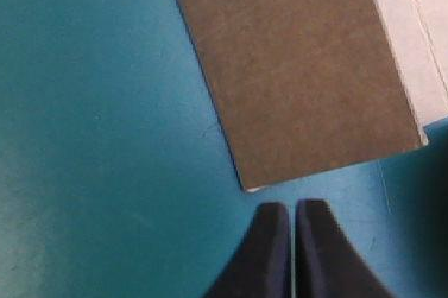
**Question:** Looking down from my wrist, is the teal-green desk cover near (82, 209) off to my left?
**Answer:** yes

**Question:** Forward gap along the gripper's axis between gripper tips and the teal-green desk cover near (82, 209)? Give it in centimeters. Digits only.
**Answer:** 11.3

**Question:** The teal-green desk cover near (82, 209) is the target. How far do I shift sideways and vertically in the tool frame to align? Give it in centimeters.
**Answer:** left 8.6, then down 6.2

